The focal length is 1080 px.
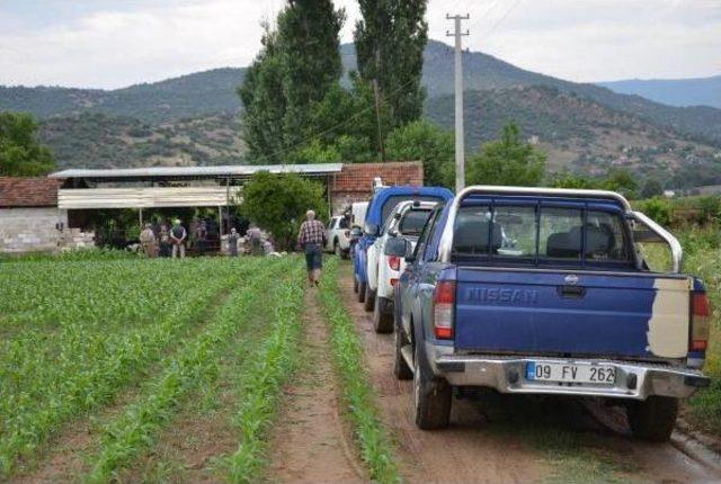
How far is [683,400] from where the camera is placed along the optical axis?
36.1 feet

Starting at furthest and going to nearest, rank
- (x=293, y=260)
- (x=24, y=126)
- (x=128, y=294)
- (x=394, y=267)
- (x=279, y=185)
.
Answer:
1. (x=24, y=126)
2. (x=279, y=185)
3. (x=293, y=260)
4. (x=128, y=294)
5. (x=394, y=267)

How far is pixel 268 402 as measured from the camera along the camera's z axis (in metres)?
9.82

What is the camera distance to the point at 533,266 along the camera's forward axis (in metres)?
10.1

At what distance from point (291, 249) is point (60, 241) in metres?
10.5

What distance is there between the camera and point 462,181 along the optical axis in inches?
1351

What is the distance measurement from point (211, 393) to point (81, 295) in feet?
39.7

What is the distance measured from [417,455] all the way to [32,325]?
10828 mm

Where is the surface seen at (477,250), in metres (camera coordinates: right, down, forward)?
(1.09, 0.08, 10.14)

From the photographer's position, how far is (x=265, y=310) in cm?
1936

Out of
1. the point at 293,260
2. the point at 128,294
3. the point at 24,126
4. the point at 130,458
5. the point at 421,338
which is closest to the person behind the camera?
the point at 130,458

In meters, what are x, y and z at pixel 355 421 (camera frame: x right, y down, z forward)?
(-0.04, 1.57, 9.45)

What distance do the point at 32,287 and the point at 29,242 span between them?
82.3 feet

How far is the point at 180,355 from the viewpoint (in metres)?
12.9

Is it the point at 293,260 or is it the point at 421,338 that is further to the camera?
the point at 293,260

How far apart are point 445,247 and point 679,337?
6.98 ft

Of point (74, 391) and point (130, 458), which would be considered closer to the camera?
point (130, 458)

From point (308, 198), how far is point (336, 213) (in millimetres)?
6557

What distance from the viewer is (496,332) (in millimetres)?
8430

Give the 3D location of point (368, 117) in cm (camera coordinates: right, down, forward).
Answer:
(48, -707, 6159)

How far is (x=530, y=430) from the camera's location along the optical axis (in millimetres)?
9633

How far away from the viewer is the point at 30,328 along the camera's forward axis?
17.4 m

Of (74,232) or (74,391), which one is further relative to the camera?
(74,232)
